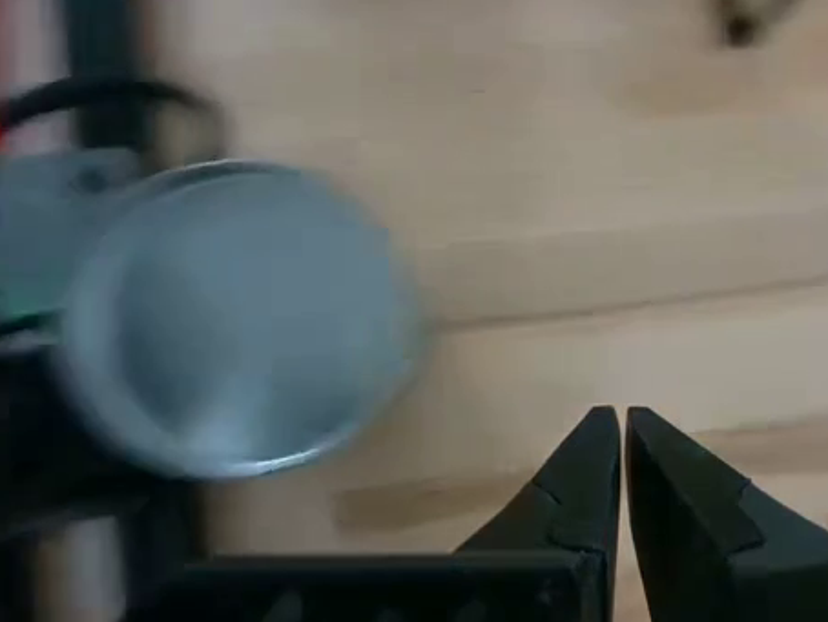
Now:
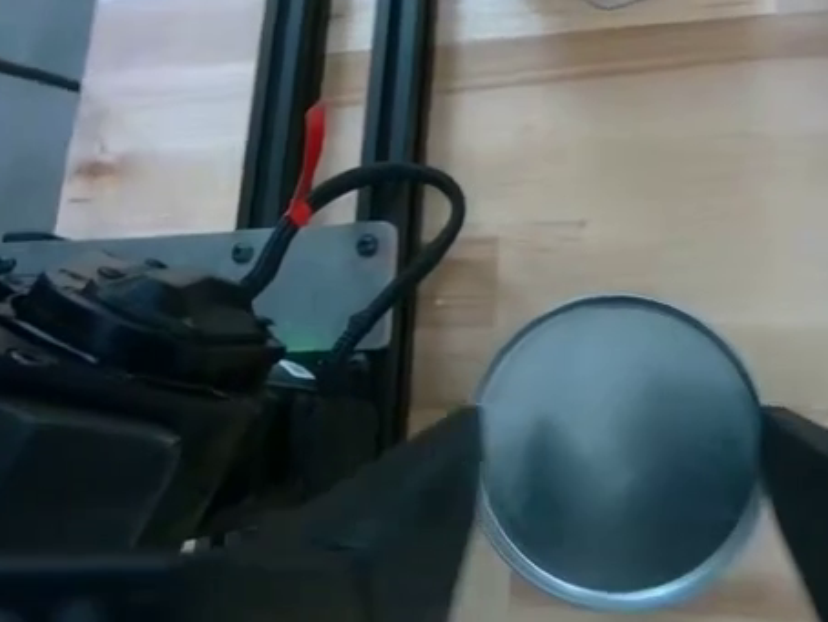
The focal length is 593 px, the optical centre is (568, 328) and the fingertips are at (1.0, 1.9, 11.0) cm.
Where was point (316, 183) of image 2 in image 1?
[2, 106]
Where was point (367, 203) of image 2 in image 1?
[82, 128]
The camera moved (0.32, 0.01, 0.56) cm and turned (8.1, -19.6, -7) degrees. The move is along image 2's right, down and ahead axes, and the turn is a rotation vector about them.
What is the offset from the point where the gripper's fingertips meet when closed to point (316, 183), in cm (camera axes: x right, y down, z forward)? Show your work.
In image 1: (2, 106)
Lens distortion: small, but there's too little parallax to triangulate reliably
Depth by eye ≈ 24.3 cm
Right of the camera = (x - centre x) * depth / focal length = (316 - 568) * 24.3 / 593 = -10.3 cm
Down from the camera = (y - centre y) * depth / focal length = (183 - 328) * 24.3 / 593 = -5.9 cm
From the fingertips = (right, down, depth) - fingertips = (-10.3, -5.9, 24.3) - (1.0, 1.9, 11.0) = (-11.3, -7.8, 13.3) cm
Between the fingers? no
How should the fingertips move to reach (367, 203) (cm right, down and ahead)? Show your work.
In image 1: (82, 128)
Lens distortion: small, but there's too little parallax to triangulate reliably
Depth by eye ≈ 23.3 cm
Right of the camera = (x - centre x) * depth / focal length = (367 - 568) * 23.3 / 593 = -7.9 cm
Down from the camera = (y - centre y) * depth / focal length = (203 - 328) * 23.3 / 593 = -4.9 cm
From the fingertips = (right, down, depth) - fingertips = (-7.9, -4.9, 23.3) - (1.0, 1.9, 11.0) = (-8.9, -6.8, 12.3) cm
Between the fingers? no
